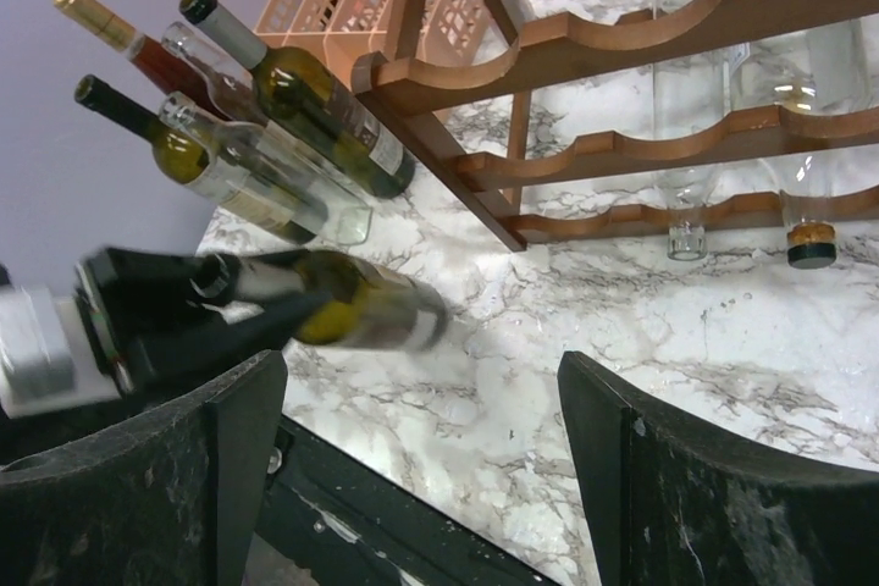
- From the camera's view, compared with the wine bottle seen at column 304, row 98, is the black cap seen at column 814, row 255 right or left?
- right
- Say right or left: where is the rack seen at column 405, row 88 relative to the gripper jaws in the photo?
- left
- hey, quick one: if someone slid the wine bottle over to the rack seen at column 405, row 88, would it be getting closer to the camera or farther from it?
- closer
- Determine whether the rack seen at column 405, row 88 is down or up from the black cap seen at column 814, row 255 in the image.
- up
